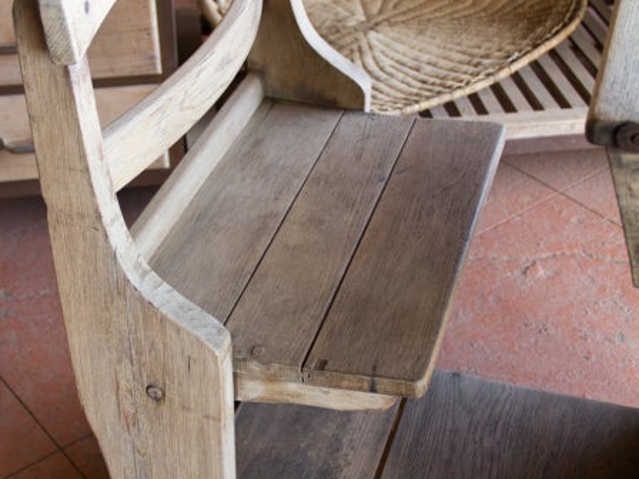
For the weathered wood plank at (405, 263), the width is 0.1 meters.
